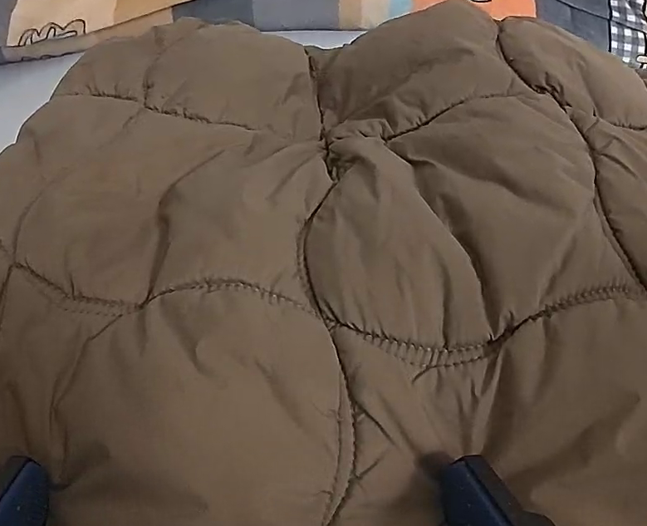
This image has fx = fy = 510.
- The spot at (317, 304) — depth, in inches?
- around 4.8 inches
- Which is the closer of the two, the spot at (95, 478) or the spot at (39, 183)?
- the spot at (95, 478)
- Which sits in front relative to the camera, the spot at (230, 13) or the spot at (213, 442)?
- the spot at (213, 442)
- From where the camera stands, is the spot at (330, 158) or the spot at (142, 367) closer?
- the spot at (142, 367)
- Checking: how far is the spot at (213, 442) from the spot at (230, 13), in inches?
- around 25.1 inches
